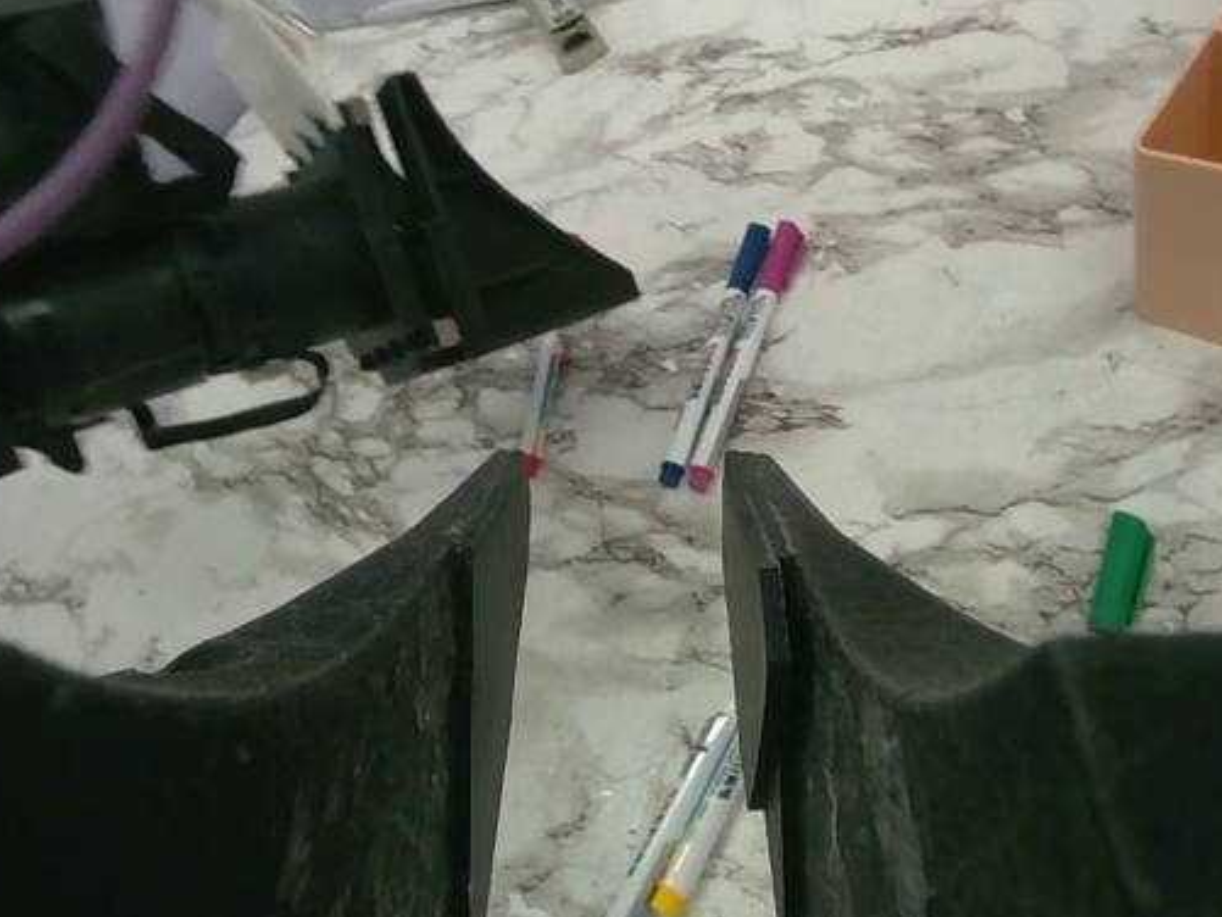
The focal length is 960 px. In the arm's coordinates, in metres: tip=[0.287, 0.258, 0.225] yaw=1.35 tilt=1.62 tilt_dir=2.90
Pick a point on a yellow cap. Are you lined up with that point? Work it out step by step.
Yellow cap: pixel (662, 898)
Where the gripper would land if lowered straight down: (890, 838)
Error right in the image ≈ -0.072 m
Error up in the image ≈ -0.011 m
Image right, in the arm's axes = (cos(yaw), sin(yaw)) = (cos(1.35), sin(1.35)) = (0.219, 0.976)
Image up, in the arm's axes = (-sin(yaw), cos(yaw)) = (-0.976, 0.219)
Move = error right · image right + error up · image up = -0.072 · (0.219, 0.976) + (-0.011) · (-0.976, 0.219) = (-0.005, -0.073) m
Goal = tip + move = (0.287, 0.258) + (-0.005, -0.073) = (0.282, 0.185) m
Distance to move = √((-0.005)² + (-0.073)²) = 0.073 m
Lined up (within 0.02 m)? 0.073 ≥ 0.02, so no
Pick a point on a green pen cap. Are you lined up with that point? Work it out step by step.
Green pen cap: pixel (1130, 542)
Where the gripper would land if lowered straight down: (890, 838)
Error right in the image ≈ 0.094 m
Error up in the image ≈ 0.074 m
Image right, in the arm's axes = (cos(yaw), sin(yaw)) = (cos(1.35), sin(1.35)) = (0.219, 0.976)
Image up, in the arm's axes = (-sin(yaw), cos(yaw)) = (-0.976, 0.219)
Move = error right · image right + error up · image up = 0.094 · (0.219, 0.976) + 0.074 · (-0.976, 0.219) = (-0.052, 0.108) m
Goal = tip + move = (0.287, 0.258) + (-0.052, 0.108) = (0.235, 0.366) m
Distance to move = √((-0.052)² + 0.108²) = 0.120 m
Lined up (within 0.02 m)? 0.120 ≥ 0.02, so no
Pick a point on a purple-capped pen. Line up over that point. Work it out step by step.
Purple-capped pen: pixel (789, 237)
Where the gripper would land if lowered straight down: (890, 838)
Error right in the image ≈ 0.000 m
Error up in the image ≈ 0.255 m
Image right, in the arm's axes = (cos(yaw), sin(yaw)) = (cos(1.35), sin(1.35)) = (0.219, 0.976)
Image up, in the arm's axes = (-sin(yaw), cos(yaw)) = (-0.976, 0.219)
Move = error right · image right + error up · image up = 0.000 · (0.219, 0.976) + 0.255 · (-0.976, 0.219) = (-0.249, 0.056) m
Goal = tip + move = (0.287, 0.258) + (-0.249, 0.056) = (0.038, 0.314) m
Distance to move = √((-0.249)² + 0.056²) = 0.255 m
Lined up before the move (within 0.02 m)? 0.255 ≥ 0.02, so no
